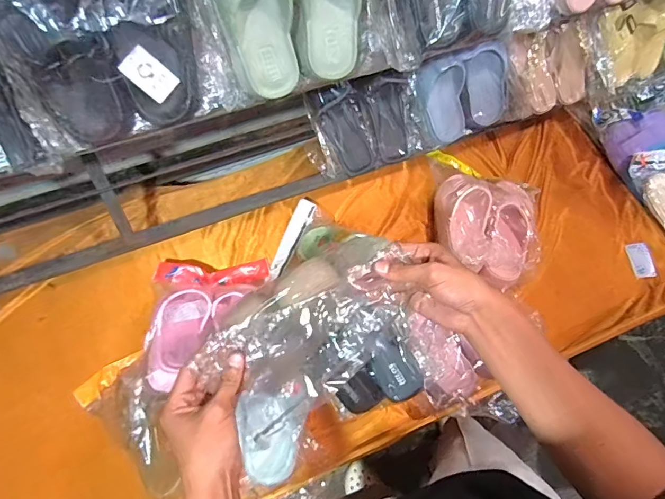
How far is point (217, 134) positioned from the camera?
1084mm

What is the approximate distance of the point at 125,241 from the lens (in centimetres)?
80.8

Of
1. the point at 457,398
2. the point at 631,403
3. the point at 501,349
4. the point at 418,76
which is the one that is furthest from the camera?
the point at 631,403

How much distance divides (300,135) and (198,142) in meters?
0.253

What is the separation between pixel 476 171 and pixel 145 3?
29.03 inches

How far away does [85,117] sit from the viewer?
0.552m

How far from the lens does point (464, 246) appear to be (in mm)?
793

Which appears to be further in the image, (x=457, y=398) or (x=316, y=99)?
(x=316, y=99)

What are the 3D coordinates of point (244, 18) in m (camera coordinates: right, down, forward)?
(-0.108, -0.288, 0.542)

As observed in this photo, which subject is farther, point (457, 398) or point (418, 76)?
point (418, 76)

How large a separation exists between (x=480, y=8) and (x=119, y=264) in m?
0.795

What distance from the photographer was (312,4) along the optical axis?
1.827ft

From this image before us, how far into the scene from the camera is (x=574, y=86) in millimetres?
863

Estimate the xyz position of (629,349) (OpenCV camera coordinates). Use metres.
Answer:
(1.040, 0.349, 1.391)

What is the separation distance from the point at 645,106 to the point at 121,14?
1.078m

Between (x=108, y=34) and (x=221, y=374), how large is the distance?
381 mm

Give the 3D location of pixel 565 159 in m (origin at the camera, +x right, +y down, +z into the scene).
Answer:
(0.558, -0.215, 0.968)

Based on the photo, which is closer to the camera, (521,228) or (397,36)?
(397,36)

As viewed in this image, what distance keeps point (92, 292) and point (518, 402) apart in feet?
2.639

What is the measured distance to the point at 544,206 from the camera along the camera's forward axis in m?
0.928

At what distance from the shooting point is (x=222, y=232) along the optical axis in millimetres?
921

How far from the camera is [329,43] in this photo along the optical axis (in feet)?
1.927

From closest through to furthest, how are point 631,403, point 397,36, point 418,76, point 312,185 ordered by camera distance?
point 397,36 < point 418,76 < point 312,185 < point 631,403
